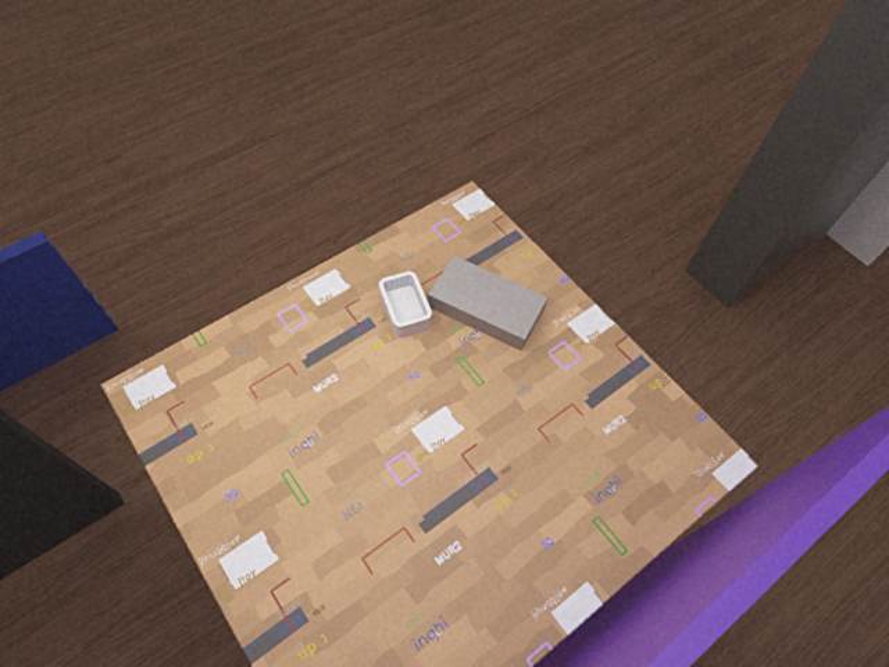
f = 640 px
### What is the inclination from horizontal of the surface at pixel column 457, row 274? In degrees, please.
0 deg

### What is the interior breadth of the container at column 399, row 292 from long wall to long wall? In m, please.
0.054 m

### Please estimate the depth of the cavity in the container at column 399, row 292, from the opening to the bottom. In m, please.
0.035 m

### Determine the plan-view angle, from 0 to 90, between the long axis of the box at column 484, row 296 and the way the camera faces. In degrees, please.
65 deg

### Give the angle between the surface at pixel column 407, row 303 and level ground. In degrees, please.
0 deg

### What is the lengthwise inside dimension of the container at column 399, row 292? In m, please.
0.090 m

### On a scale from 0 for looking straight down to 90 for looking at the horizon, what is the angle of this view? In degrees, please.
30 deg

